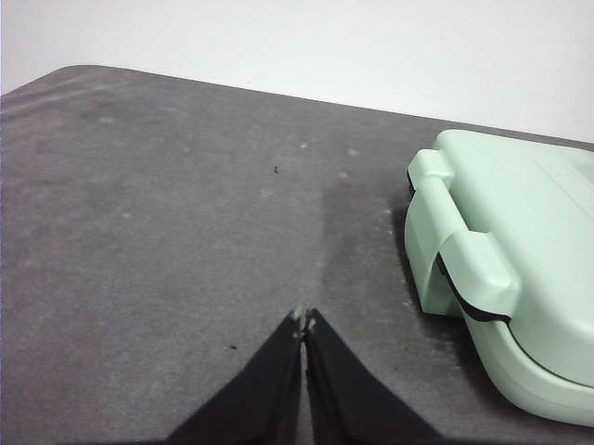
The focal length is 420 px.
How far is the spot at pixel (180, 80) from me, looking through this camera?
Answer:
0.670 m
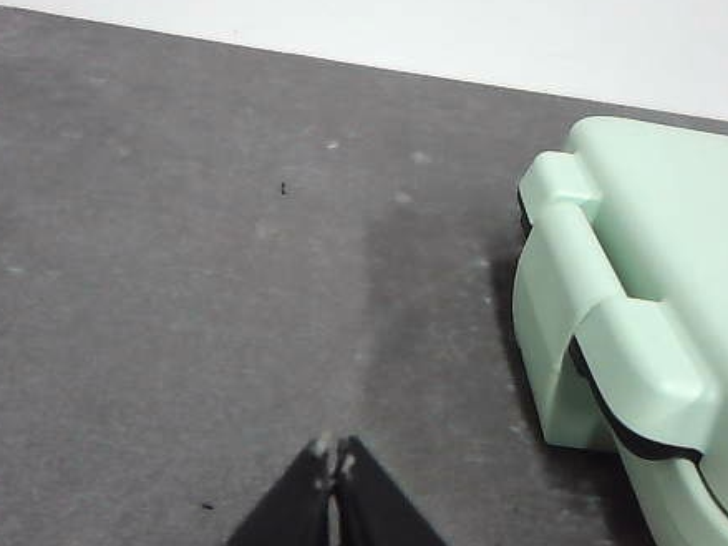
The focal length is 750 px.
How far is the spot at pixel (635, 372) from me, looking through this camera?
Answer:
0.230 m
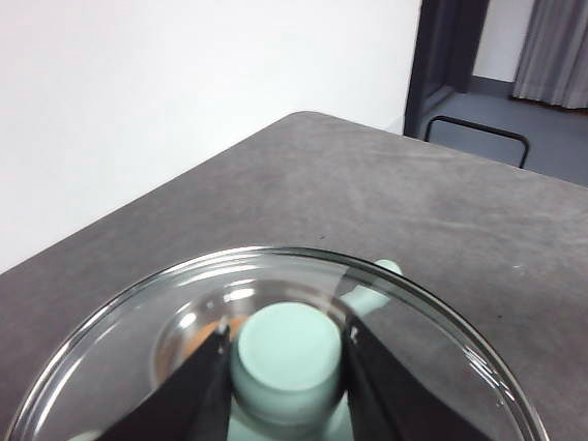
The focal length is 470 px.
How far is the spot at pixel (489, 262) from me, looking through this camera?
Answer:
0.627 m
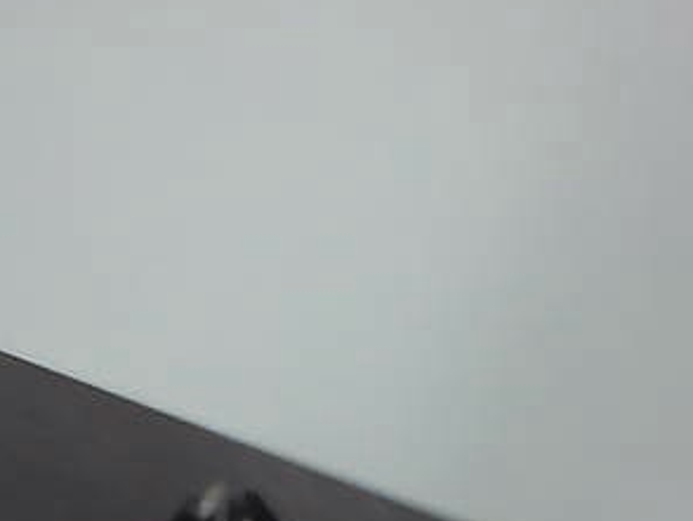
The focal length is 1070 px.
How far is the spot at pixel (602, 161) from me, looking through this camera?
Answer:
0.815 m
